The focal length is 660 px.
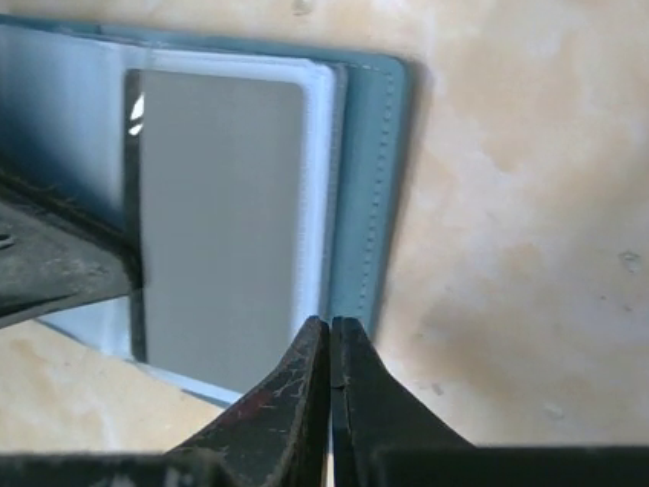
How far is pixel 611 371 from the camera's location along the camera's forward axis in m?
0.142

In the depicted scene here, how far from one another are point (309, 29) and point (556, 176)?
0.075 metres

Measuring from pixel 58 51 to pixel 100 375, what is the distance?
107 mm

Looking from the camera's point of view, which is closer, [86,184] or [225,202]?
[225,202]

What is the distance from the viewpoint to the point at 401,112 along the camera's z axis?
6.25 inches

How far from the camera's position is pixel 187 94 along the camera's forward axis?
0.181 meters

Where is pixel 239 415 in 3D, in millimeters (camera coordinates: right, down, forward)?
(-11, 23, 90)

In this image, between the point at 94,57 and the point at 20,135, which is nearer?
the point at 94,57

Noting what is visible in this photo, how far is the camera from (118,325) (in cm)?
20.8

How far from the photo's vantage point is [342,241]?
169 millimetres

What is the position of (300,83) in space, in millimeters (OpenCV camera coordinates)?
(-6, -39, 162)

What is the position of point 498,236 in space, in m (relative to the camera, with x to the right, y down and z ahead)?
(0.040, -0.002, 0.152)

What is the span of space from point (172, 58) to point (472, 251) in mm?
97

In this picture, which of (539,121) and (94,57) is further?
(94,57)

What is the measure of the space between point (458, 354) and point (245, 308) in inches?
2.30

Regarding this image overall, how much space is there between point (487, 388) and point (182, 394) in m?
0.099

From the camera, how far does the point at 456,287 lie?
159 mm

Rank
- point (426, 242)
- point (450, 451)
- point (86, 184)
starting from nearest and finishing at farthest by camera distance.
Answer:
point (450, 451), point (426, 242), point (86, 184)

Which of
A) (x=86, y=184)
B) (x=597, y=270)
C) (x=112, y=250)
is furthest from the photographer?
(x=86, y=184)

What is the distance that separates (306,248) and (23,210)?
0.261ft

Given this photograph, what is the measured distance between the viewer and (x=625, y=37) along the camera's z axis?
0.134 m

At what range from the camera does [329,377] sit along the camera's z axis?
4.33 inches

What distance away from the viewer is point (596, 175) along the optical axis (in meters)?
0.140
